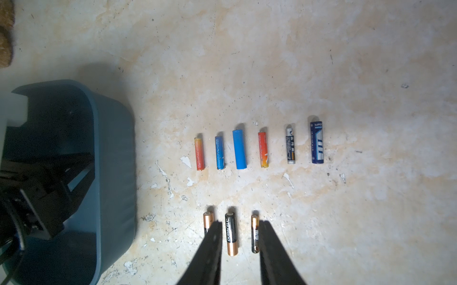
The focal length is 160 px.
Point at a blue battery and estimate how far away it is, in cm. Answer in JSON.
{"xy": [238, 138], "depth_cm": 20.9}
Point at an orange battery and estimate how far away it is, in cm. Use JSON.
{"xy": [262, 135], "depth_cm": 20.6}
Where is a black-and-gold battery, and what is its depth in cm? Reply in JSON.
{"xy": [230, 223], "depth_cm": 20.9}
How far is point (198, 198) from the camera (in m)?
0.23
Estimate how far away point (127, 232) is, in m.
0.22
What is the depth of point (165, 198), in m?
0.24
